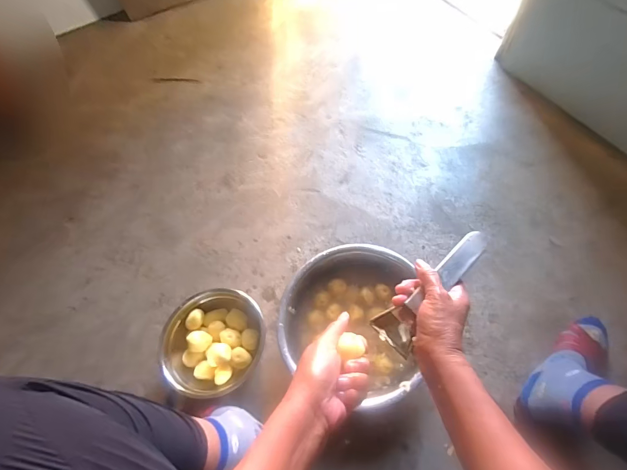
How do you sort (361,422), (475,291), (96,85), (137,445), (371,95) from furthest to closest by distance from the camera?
(96,85) > (371,95) > (475,291) > (361,422) > (137,445)

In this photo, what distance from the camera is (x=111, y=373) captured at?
0.732 meters

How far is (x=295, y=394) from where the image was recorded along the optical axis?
1.136 ft

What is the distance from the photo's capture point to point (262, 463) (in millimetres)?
308

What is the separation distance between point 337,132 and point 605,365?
0.774 meters

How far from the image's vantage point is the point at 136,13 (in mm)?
1245

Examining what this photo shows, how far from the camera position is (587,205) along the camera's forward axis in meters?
0.760

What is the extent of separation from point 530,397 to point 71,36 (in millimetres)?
1567

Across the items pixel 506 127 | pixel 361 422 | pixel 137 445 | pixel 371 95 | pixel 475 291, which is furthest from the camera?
pixel 371 95

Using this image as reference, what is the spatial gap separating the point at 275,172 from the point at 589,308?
0.755 meters

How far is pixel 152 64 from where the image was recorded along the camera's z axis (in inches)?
44.85

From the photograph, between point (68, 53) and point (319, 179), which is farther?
point (68, 53)

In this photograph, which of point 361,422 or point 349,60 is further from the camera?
point 349,60

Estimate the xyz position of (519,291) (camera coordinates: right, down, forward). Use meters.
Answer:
(0.432, 0.118, 0.711)

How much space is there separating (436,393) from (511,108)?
854 mm

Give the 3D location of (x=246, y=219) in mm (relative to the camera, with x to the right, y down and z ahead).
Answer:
(-154, -36, 868)

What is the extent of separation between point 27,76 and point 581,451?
152.7cm

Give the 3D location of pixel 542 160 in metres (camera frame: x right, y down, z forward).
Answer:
(0.561, -0.183, 0.822)

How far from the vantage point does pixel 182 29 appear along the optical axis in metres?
1.205

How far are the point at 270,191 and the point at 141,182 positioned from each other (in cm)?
32.9

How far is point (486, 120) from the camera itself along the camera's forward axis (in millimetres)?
908

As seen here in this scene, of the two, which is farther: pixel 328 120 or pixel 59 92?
pixel 59 92

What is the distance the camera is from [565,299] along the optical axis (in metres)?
0.685
